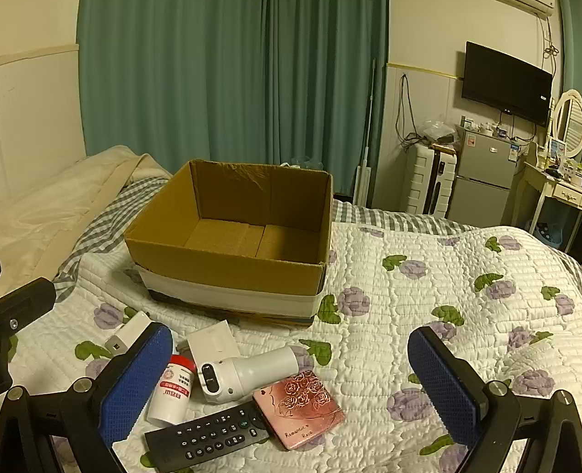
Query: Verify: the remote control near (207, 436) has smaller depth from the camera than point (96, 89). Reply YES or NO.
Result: YES
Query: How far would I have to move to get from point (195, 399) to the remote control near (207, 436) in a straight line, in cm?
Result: Straight line: 5.4 centimeters.
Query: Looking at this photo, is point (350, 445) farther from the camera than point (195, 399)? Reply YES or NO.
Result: NO
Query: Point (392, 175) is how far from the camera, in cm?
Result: It's about 201.8 centimeters away.
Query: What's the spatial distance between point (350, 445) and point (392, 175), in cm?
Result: They're about 206.1 centimeters apart.
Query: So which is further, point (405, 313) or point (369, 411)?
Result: Point (405, 313) is the more distant one.
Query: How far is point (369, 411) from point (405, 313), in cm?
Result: Somewhere around 14.3 centimeters.
